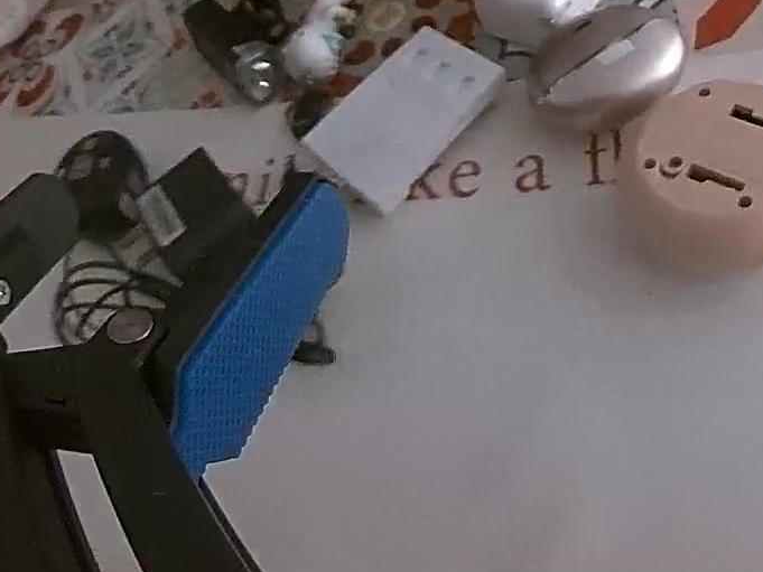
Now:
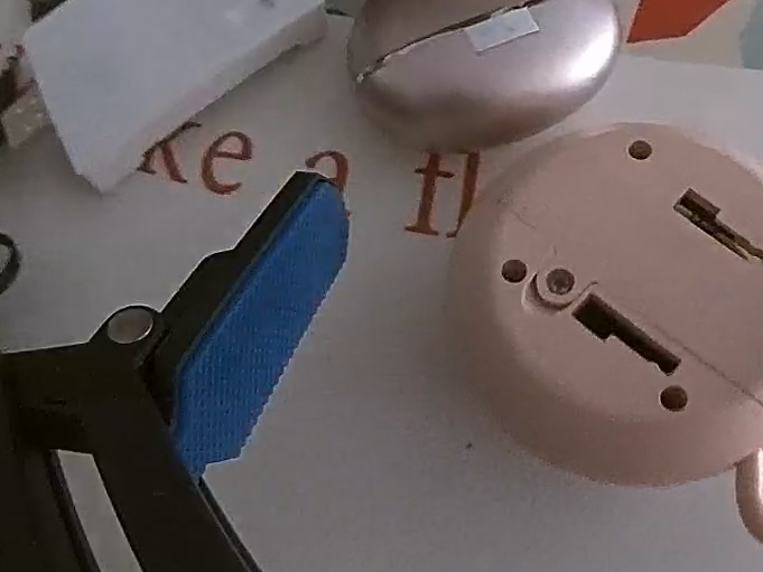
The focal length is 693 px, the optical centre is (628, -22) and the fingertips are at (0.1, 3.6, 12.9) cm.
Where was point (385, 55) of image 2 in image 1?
[551, 85]
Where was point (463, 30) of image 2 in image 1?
[594, 58]
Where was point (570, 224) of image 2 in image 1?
[674, 135]
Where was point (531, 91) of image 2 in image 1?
[642, 84]
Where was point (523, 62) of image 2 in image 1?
[633, 67]
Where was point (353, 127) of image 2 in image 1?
[539, 137]
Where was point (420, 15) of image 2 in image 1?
[568, 57]
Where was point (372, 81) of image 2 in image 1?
[547, 101]
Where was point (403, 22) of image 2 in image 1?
[558, 64]
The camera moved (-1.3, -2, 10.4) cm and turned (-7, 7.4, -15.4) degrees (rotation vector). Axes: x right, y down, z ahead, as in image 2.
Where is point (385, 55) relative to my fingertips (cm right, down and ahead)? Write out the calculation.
Match in image 1: (551, 85)
Lens distortion: small
With the camera's turn undone = (551, 85) rotated by (7, -7.4, 15.4) degrees = (446, -35)
Shift in y = -35 - 55 = -90 px
Pixels from centre = -35 - (-22) = -13 px
Depth = (focal length * move down - pixels from centre * move ahead) / shift = (693 * (-2) - (-13) * 10.4) / (-90) = (-1386 - (-135.2)) / (-90) = -1250.8 / (-90) = 13.9 cm
Right of the camera: about -5.2 cm
Down from the camera: about 1.6 cm
Offset = (right, down, depth) - fingertips = (-5.2, 1.6, 13.9) - (0.1, 3.6, 12.9) = (-5.3, -2.0, 1.0) cm
Between the fingers? no
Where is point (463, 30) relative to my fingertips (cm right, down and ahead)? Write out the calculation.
Match in image 1: (594, 58)
Lens distortion: small
With the camera's turn undone = (594, 58) rotated by (7, -7.4, 15.4) degrees = (496, -50)
Shift in y = -50 - 30 = -80 px
Pixels from centre = -50 - (-22) = -28 px
Depth = (focal length * move down - pixels from centre * move ahead) / shift = (693 * (-2) - (-28) * 10.4) / (-80) = (-1386 - (-291.2)) / (-80) = -1094.8 / (-80) = 13.7 cm
Right of the camera = (x - centre x) * depth / focal length = (463 - 628) * 13.7 / 693 = -3.3 cm
Down from the camera = (y - centre y) * depth / focal length = (30 - (-22)) * 13.7 / 693 = 1.0 cm
Offset = (right, down, depth) - fingertips = (-3.3, 1.0, 13.7) - (0.1, 3.6, 12.9) = (-3.4, -2.6, 0.8) cm
Between the fingers? no
